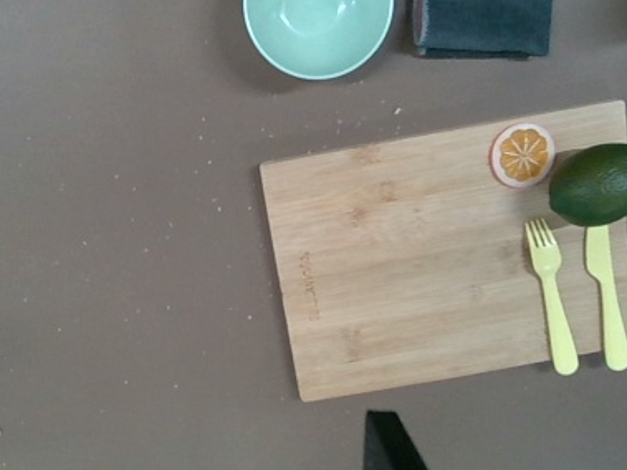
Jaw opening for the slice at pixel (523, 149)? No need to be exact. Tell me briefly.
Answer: Something like 6 centimetres.
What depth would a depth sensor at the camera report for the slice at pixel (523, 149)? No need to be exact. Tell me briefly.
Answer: Approximately 57 centimetres.
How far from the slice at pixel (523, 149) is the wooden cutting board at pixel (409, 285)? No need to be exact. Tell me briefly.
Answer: roughly 16 centimetres
